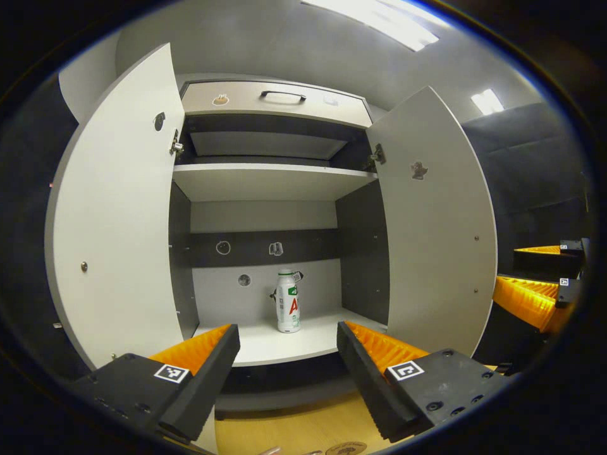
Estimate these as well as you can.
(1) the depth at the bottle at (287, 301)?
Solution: 19.5 in.
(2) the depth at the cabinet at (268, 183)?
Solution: 19.8 in.
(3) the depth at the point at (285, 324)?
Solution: 19.4 in.
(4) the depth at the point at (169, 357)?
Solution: 3.0 in.
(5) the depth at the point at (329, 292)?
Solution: 27.3 in.
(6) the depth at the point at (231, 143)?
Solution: 21.6 in.
